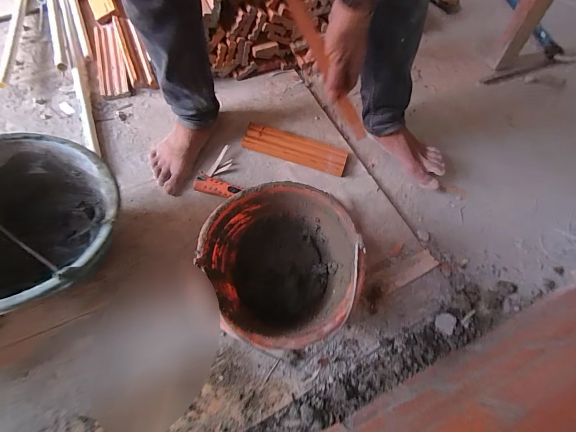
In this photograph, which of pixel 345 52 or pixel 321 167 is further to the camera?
pixel 321 167

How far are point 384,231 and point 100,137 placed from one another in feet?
2.11

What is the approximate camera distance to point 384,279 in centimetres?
61.2

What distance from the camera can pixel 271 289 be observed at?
1.897 ft

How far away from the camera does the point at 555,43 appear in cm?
88.5

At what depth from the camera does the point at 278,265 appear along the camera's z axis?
0.59 m

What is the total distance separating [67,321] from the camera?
0.56 meters

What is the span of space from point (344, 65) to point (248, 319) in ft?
1.43

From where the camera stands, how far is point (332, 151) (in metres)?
0.71

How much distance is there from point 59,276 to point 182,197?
0.953ft

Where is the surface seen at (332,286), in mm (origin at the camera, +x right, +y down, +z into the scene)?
(72, 115, 519)

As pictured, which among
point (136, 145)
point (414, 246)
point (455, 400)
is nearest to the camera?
point (455, 400)

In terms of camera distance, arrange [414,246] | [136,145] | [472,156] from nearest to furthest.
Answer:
[414,246]
[136,145]
[472,156]

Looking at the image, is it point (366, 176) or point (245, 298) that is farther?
point (366, 176)

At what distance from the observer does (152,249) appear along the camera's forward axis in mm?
629

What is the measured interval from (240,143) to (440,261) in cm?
48.8

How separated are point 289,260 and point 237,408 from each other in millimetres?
258

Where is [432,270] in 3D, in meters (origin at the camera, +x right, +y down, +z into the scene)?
(0.281, 0.105, 0.620)

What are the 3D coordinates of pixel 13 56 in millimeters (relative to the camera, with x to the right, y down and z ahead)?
(-650, -379, 755)

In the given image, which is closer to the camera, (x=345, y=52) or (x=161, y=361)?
(x=345, y=52)

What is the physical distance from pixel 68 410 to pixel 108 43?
0.81 meters

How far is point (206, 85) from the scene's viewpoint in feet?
1.98

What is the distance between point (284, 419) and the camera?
527 millimetres
